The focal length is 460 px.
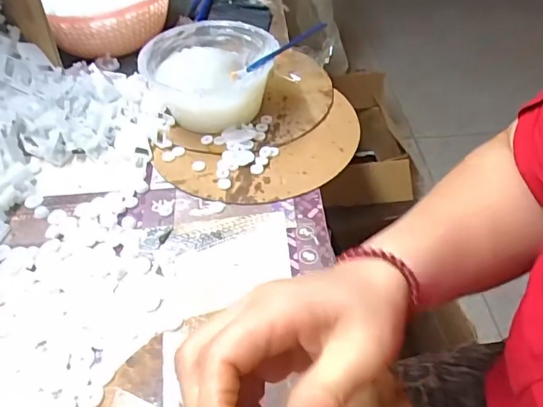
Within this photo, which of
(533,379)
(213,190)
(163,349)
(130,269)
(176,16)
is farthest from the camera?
(176,16)

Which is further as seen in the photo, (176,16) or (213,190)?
(176,16)

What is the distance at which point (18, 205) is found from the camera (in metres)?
0.451

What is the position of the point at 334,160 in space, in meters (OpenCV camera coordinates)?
(0.065, -0.044, 0.475)

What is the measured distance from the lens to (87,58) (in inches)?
24.84

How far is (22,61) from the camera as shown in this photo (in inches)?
19.77

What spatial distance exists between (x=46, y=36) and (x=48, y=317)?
31.9 centimetres

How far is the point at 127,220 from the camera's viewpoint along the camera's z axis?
42.8 cm

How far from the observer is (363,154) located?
1.530m

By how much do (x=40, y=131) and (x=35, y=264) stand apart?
0.163 m

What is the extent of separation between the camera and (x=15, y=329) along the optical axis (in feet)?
1.167

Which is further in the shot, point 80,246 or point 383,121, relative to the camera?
point 383,121

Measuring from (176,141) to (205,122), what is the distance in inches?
1.47

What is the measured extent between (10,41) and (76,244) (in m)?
0.263

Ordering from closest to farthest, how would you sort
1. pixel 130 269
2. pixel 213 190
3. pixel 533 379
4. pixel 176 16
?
pixel 533 379, pixel 130 269, pixel 213 190, pixel 176 16

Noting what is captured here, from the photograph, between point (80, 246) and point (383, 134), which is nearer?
point (80, 246)

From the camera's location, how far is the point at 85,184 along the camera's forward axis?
1.538 feet

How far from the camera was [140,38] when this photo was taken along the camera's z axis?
2.091 ft

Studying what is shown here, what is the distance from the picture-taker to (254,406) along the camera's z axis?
0.234m

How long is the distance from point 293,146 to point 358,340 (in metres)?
0.312

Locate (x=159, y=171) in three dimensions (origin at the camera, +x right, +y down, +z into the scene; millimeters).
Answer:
(-117, -34, 477)

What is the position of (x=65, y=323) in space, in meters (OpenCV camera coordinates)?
(-0.163, 0.095, 0.359)

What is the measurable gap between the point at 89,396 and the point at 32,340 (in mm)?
70
